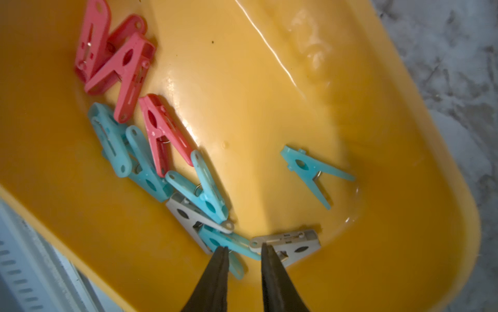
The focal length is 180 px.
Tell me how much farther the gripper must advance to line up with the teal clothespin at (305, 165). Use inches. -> 2.0 in
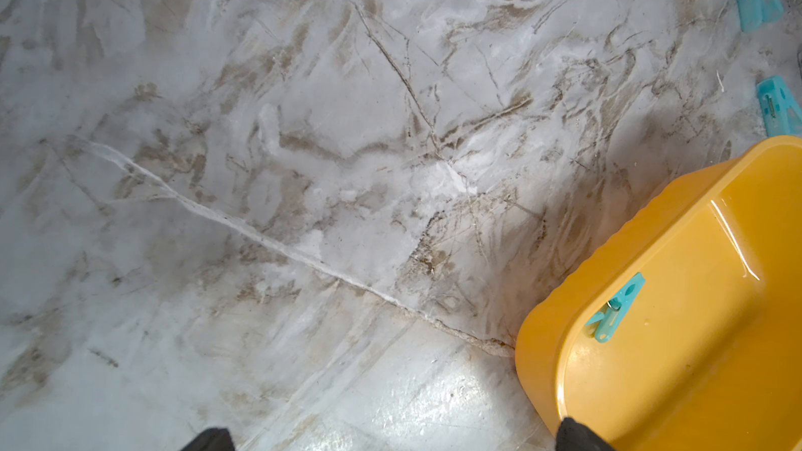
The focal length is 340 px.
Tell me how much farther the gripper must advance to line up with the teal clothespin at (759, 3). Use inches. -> 10.8 in
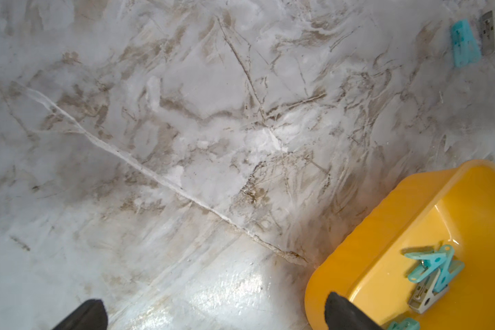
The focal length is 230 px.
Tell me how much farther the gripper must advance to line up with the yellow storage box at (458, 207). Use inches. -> 6.8 in
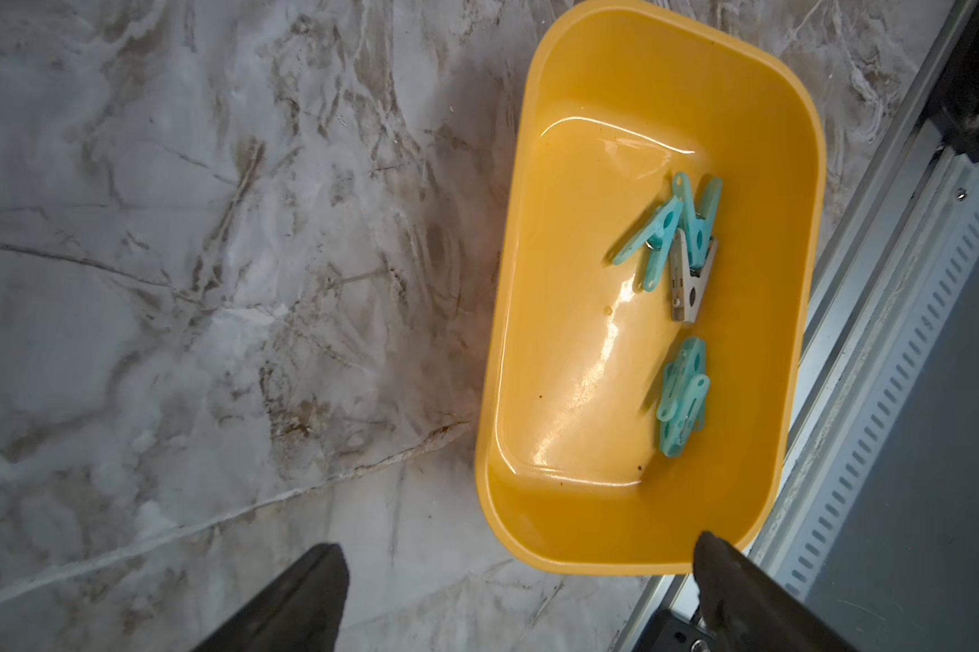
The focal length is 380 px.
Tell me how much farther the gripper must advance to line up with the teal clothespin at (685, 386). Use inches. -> 5.6 in
